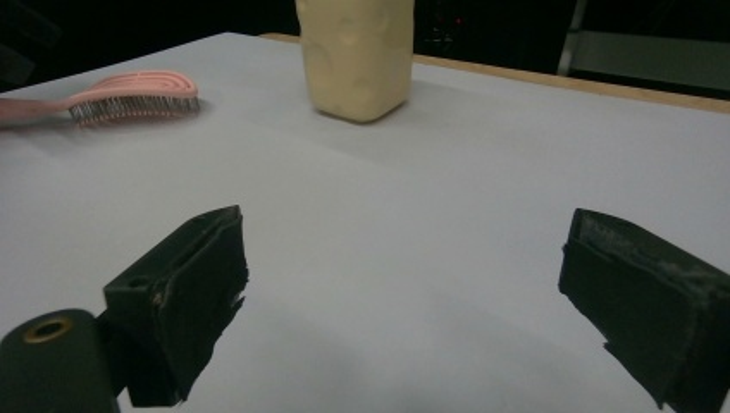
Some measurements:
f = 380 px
more distant of the spot at pixel [634, 214] / the spot at pixel [68, 85] - The spot at pixel [68, 85]
the spot at pixel [345, 152] z-depth - 306 millimeters
shallower of the spot at pixel [703, 117] and the spot at pixel [684, 193] - The spot at pixel [684, 193]
the spot at pixel [365, 159] z-depth - 296 millimeters
